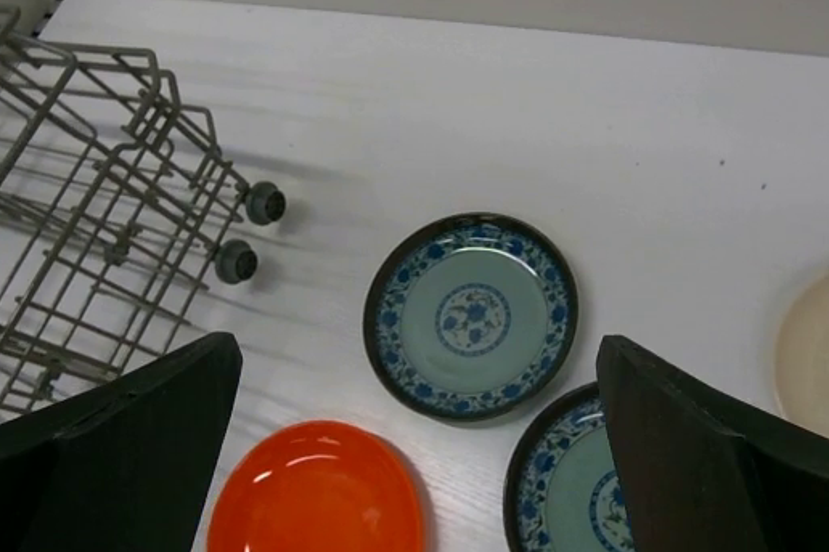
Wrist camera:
Q: What distance along the pointing axis separates the jaws from the orange plate located at 317,520?
A: about 0.057 m
Q: Robot, how far forward along the gripper's pointing direction is the patterned plate located at 469,305 from your fingertips?
A: about 0.187 m
Q: The patterned plate located at 469,305, relative to the gripper: left side or right side?
A: right
